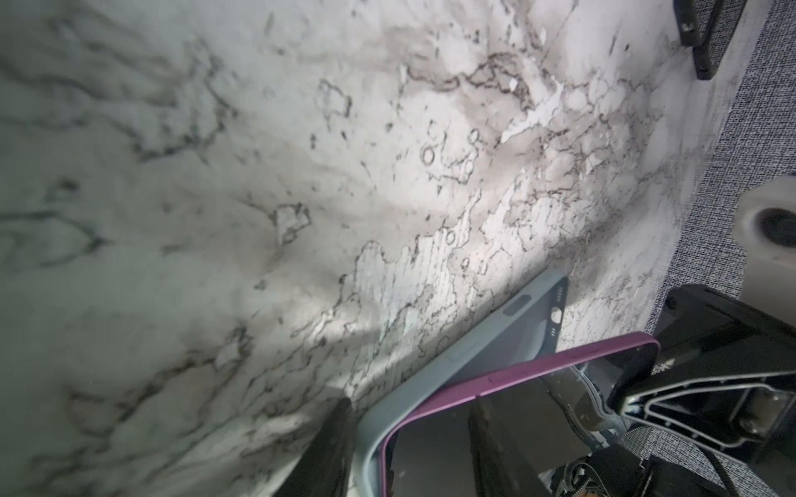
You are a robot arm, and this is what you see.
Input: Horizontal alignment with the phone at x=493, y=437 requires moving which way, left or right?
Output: right
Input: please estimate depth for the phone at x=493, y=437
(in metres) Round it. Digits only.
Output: 0.07
